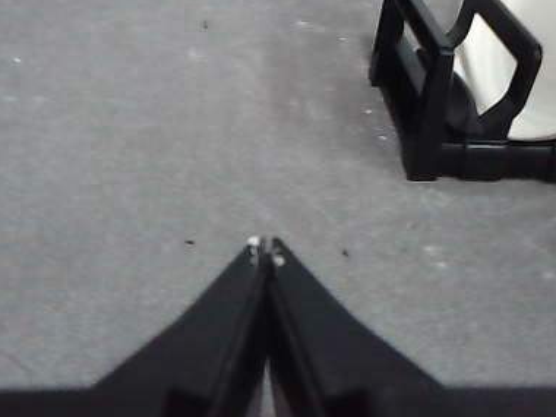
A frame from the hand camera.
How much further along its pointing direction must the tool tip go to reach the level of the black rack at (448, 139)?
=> 0.226 meters.
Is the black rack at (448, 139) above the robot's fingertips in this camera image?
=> Yes.
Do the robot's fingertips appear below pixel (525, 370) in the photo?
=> No.
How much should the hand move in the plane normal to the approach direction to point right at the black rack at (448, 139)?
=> Right: 0.101 meters and down: 0.063 meters.
